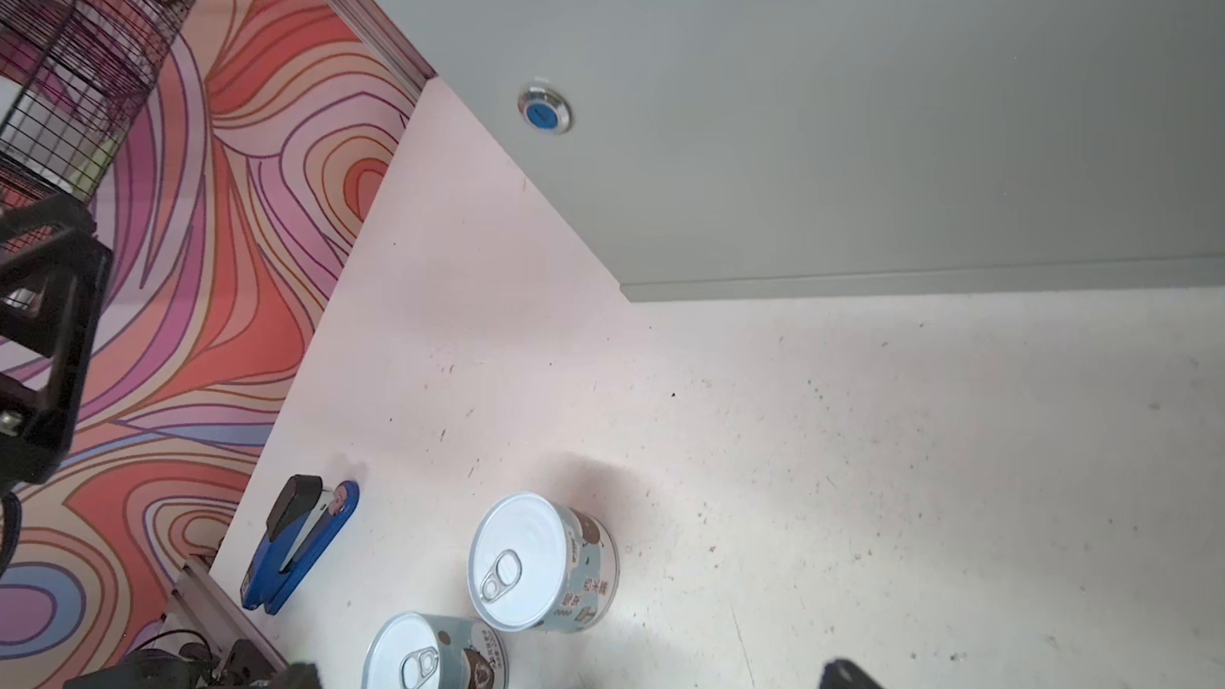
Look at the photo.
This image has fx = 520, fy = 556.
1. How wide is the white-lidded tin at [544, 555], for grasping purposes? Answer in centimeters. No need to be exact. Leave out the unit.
9
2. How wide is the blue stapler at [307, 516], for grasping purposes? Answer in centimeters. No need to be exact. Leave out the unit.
6
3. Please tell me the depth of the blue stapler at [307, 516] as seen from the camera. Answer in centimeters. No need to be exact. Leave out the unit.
50
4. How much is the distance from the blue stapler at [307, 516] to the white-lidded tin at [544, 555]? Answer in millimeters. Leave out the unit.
308
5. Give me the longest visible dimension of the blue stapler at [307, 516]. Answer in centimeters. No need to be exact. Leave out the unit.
14
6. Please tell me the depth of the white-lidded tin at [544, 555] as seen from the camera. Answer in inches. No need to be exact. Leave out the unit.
12
